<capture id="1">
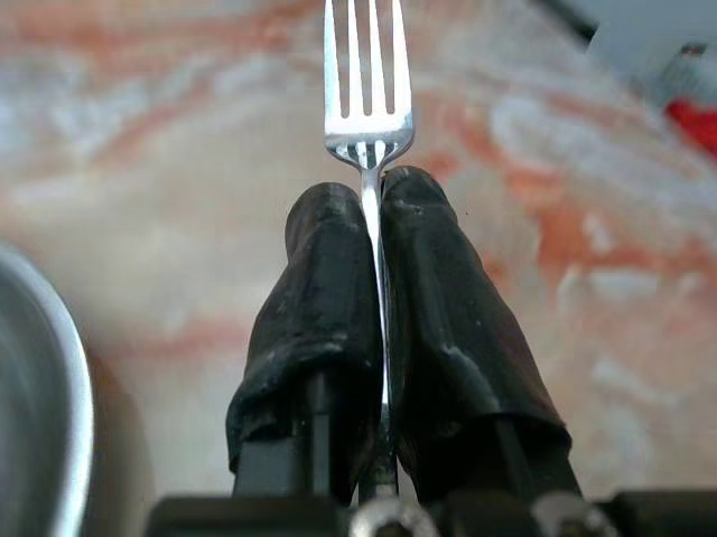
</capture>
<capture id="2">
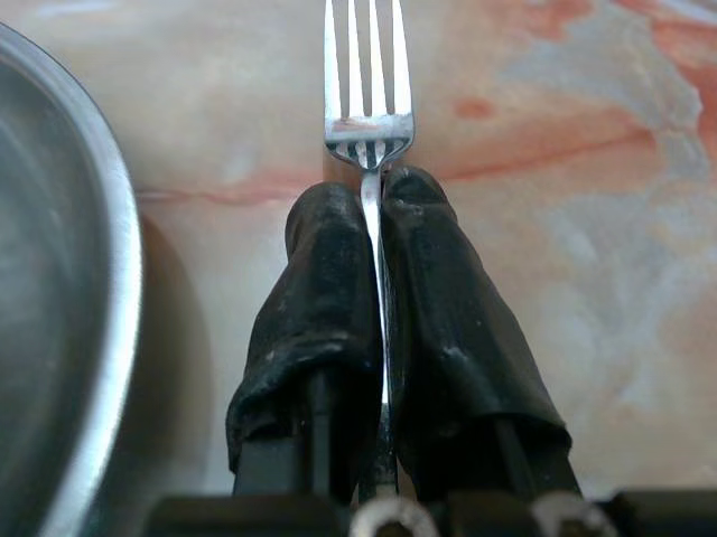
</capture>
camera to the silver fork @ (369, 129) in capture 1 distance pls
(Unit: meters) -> 0.110
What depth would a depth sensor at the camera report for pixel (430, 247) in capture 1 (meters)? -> 0.072
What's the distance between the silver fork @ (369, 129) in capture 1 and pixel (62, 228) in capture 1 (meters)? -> 0.133
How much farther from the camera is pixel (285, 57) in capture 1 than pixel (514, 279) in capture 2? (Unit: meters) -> 0.182
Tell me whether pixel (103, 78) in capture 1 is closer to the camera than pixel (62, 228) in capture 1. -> no
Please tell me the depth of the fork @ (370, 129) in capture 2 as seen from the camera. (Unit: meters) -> 0.119
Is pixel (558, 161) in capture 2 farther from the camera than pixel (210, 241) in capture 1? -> no
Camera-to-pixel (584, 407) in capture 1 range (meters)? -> 0.147
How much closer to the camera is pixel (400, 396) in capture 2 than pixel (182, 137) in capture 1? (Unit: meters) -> 0.150
